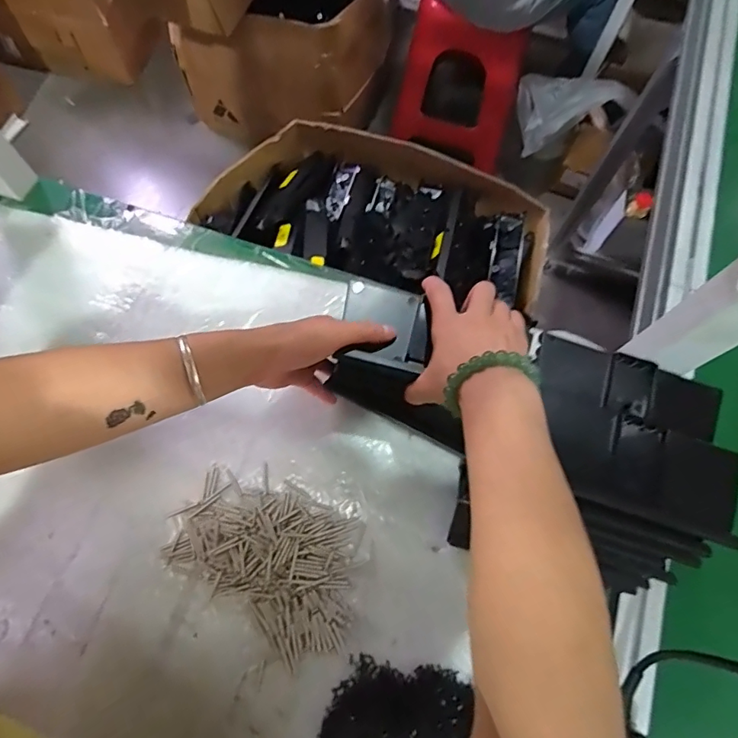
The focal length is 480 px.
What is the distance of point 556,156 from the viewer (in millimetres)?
1638

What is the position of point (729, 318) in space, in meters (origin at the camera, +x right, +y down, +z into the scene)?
(0.263, -0.037, 0.352)

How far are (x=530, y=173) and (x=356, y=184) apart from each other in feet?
3.13

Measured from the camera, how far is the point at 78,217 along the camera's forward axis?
0.59 metres

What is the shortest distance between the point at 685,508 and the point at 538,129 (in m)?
1.25

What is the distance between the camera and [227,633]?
0.43 meters

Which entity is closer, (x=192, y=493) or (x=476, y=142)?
(x=192, y=493)

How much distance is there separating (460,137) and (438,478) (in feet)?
4.36

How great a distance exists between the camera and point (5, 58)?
1.61 metres

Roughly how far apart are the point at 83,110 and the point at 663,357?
6.393 feet

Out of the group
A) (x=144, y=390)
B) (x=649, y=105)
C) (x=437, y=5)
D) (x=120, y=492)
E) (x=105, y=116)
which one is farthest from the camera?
(x=105, y=116)

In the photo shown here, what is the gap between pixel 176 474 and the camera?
466 mm

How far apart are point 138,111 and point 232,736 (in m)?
1.86

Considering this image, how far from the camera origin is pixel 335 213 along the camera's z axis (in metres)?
1.01

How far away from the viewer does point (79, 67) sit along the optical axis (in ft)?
5.42

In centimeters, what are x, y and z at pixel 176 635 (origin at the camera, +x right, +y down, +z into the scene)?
(-17.0, 23.5, 42.5)

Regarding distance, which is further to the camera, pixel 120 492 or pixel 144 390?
pixel 120 492

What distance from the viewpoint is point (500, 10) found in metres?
1.13

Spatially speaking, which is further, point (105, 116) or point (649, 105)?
point (105, 116)

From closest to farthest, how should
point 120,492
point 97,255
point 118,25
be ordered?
1. point 120,492
2. point 97,255
3. point 118,25

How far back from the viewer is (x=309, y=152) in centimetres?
102.1

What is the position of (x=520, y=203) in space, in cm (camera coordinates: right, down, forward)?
(30.0, -32.9, 95.7)

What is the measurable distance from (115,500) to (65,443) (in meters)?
0.15
